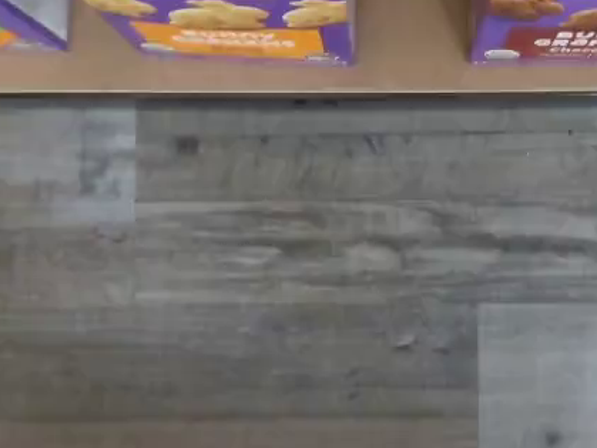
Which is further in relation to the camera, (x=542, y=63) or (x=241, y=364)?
(x=241, y=364)

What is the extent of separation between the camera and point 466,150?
0.614m

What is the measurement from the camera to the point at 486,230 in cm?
60.7

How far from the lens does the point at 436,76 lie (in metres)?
0.551

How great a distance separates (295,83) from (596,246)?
241mm

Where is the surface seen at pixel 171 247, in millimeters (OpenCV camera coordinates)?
(-92, 17, 628)

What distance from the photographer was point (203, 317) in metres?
0.622

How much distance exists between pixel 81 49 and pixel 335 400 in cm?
29.2

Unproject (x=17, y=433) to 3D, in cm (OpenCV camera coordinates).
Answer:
(-20.1, 15.0, 62.9)

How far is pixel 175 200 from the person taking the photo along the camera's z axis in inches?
24.84

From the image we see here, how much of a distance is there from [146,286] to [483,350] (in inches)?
9.73

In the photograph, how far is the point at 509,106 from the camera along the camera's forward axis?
61.3cm

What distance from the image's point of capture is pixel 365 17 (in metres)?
0.558

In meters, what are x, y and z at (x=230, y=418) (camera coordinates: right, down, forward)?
(-0.049, 0.139, 0.615)

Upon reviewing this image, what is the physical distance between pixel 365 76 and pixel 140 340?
9.76 inches

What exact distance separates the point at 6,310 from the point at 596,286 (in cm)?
42.3

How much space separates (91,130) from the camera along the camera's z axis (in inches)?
25.24

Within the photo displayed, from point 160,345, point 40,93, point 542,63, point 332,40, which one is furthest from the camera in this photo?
point 160,345

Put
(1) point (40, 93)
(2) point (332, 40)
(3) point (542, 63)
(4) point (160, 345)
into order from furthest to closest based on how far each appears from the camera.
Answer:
(4) point (160, 345) > (1) point (40, 93) > (3) point (542, 63) > (2) point (332, 40)

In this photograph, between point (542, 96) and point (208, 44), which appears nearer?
point (208, 44)

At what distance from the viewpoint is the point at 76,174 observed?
0.640m

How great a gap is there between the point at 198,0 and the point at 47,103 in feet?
0.823

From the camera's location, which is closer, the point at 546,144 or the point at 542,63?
the point at 542,63
